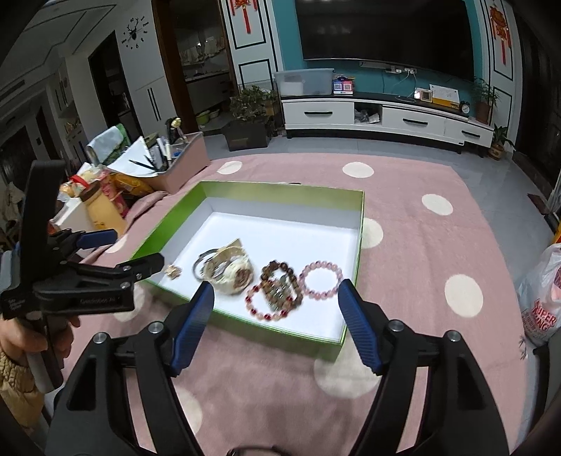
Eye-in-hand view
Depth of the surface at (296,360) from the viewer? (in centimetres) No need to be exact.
about 20 centimetres
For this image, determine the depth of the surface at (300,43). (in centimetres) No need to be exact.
about 140 centimetres
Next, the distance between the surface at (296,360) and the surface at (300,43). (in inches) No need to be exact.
about 85 inches
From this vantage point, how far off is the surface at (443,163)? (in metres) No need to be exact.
about 1.26 metres
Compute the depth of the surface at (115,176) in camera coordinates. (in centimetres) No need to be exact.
about 42 centimetres
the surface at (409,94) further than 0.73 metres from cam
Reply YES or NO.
YES
